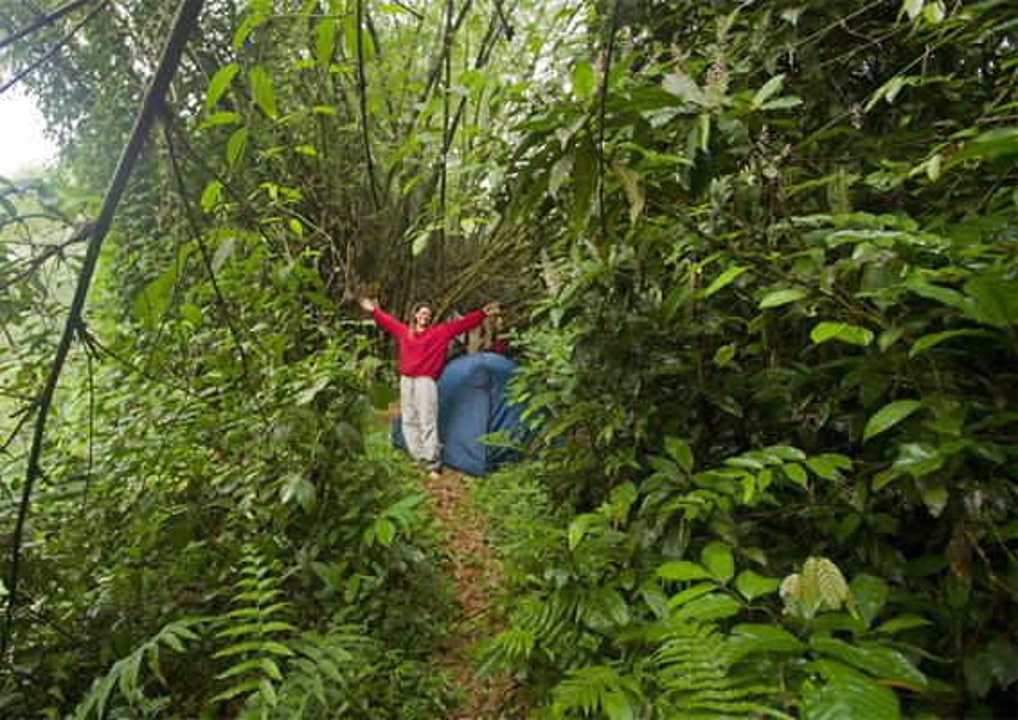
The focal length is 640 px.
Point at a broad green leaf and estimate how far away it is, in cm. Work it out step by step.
Location: (873, 661)
Endpoints: (813, 638), (925, 681)
Size in pixels = √((925 - 813)² + (681 - 638)²) = 120 px
Actual size ≈ 32.3 cm
Depth = focal length · actual size / size in pixels = 640 · 32.3 / 120 = 172.3 cm
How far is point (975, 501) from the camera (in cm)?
186.5
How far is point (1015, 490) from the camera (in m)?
1.890
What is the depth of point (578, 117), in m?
1.926
